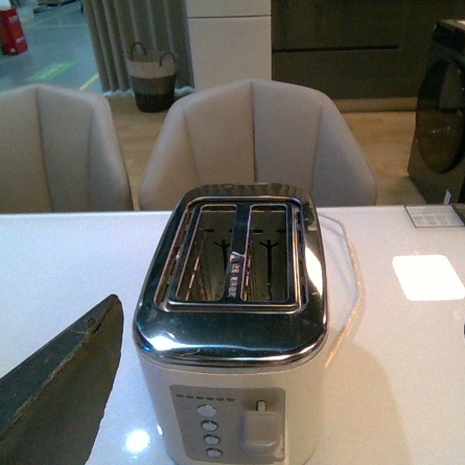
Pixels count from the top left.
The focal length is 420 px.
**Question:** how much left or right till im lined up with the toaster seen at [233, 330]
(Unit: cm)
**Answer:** 2.7 cm left

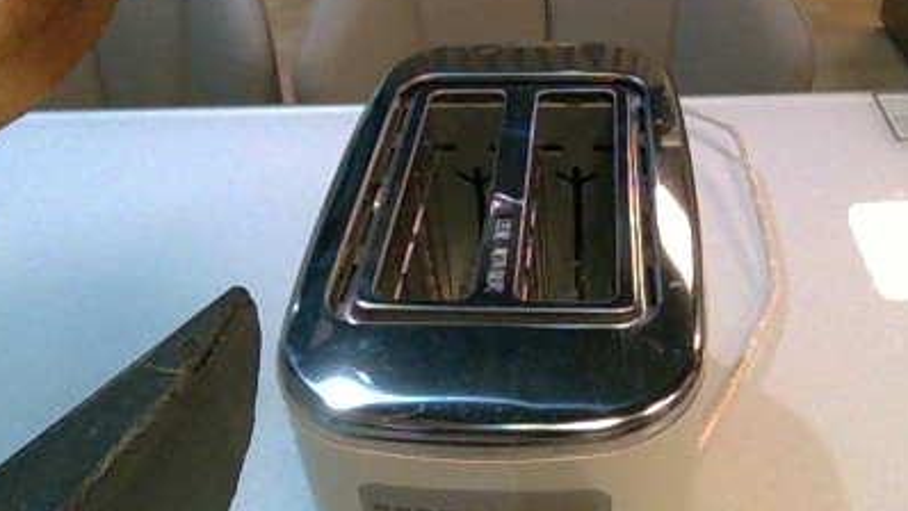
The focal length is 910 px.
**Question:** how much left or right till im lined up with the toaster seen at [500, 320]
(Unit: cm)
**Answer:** 2.8 cm left

